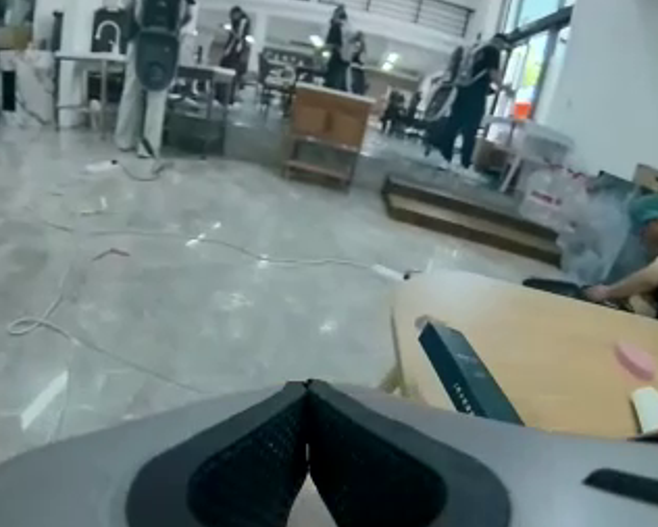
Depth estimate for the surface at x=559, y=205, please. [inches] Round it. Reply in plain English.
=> The camera is separated from the surface at x=559, y=205 by 93in.
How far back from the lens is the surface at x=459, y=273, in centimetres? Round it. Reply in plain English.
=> The depth of the surface at x=459, y=273 is 55cm.
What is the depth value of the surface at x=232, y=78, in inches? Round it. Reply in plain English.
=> From the viewpoint of this photo, the surface at x=232, y=78 is 90in away.
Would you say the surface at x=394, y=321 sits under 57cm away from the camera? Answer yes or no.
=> Yes
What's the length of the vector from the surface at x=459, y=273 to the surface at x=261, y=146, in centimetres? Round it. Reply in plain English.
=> The distance separating the surface at x=459, y=273 and the surface at x=261, y=146 is roughly 247cm.
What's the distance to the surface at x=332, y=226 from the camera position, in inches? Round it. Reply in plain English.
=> The surface at x=332, y=226 has a depth from the camera of 71in.
